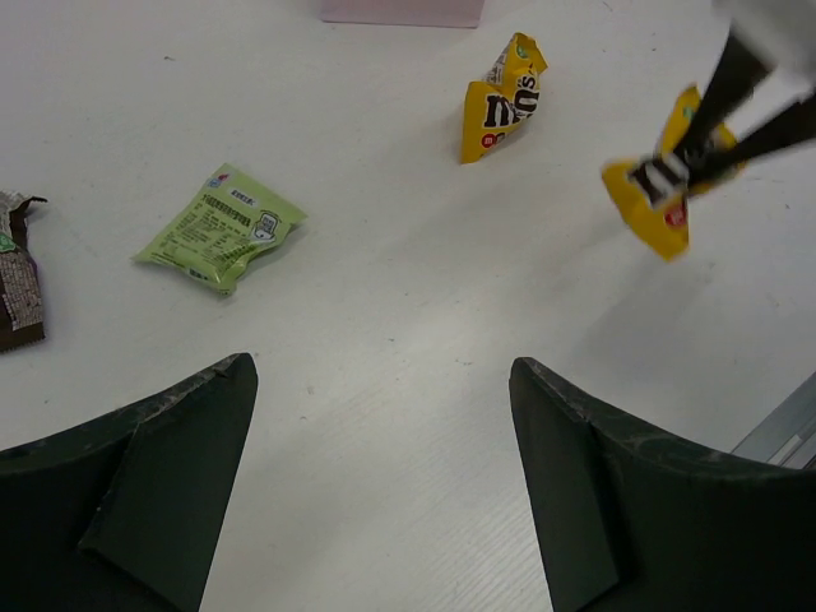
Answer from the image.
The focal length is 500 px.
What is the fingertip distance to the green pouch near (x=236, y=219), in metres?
Around 0.270 m.
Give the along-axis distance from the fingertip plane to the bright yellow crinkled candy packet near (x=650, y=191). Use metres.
Around 0.140 m.
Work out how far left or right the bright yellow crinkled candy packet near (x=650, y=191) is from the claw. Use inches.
Right by 5.6 in.
